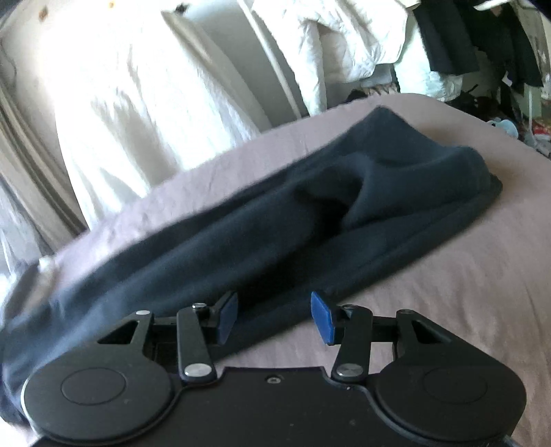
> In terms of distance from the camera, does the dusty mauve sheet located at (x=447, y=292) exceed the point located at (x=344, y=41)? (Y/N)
N.
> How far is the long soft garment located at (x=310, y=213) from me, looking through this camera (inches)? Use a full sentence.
The long soft garment located at (x=310, y=213) lies at roughly 9.0 in from the camera.
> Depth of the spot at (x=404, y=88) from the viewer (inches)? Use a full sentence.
Relative to the camera, the spot at (x=404, y=88) sits at a depth of 28.9 in.
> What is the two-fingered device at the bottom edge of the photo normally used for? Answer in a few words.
Grasping and picking things up.
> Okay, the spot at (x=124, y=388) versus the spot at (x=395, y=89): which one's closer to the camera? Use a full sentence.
The nearer to the camera, of the spot at (x=124, y=388) and the spot at (x=395, y=89), is the spot at (x=124, y=388).
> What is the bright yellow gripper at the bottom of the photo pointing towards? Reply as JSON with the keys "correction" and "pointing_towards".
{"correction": "The gripper is black, not bright yellow.", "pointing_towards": "a piece of cloth"}
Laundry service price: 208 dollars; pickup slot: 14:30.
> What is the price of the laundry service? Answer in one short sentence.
The laundry service costs 208 dollars.
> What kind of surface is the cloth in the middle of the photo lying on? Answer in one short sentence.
It is lying on a flat surface covered with a plain pinkish-mauve fabric.
